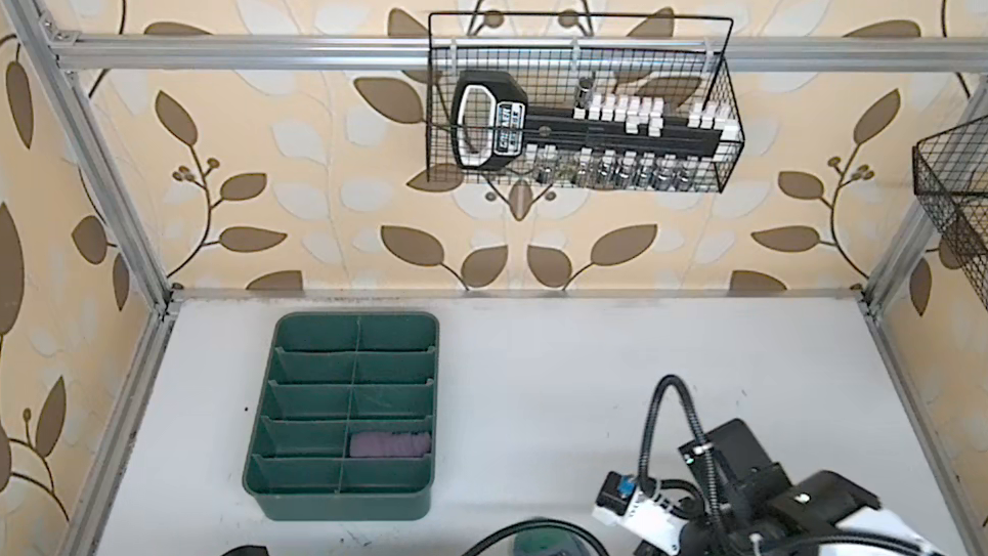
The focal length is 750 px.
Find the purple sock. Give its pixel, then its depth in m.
(368, 443), 0.982 m
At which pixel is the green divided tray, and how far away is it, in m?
(347, 373), 1.048 m
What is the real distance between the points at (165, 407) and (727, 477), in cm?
81.3
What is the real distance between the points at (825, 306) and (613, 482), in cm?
68.5
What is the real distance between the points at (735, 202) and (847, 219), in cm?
18.0
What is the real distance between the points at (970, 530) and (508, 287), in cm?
74.8
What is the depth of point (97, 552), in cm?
95.9
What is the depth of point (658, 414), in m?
0.710
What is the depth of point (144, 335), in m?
1.240
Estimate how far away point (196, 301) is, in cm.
122.5
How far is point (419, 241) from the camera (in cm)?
117.8
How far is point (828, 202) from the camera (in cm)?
112.7
